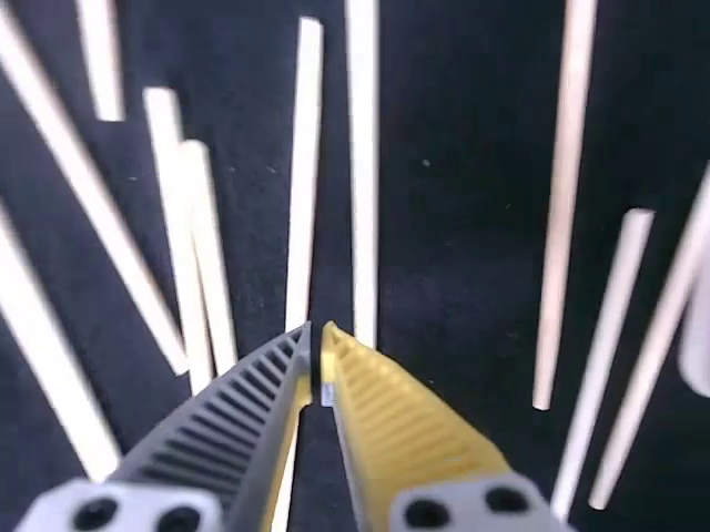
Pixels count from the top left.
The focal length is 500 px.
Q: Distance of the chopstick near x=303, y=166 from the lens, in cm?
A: 12.5cm.
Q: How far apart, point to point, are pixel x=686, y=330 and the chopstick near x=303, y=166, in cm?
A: 11.9cm.
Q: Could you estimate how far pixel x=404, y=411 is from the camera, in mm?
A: 100mm.
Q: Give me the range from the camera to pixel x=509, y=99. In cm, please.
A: 11.8cm.
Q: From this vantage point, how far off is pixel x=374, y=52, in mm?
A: 114mm.
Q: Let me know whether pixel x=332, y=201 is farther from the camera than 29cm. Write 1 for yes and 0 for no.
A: 0
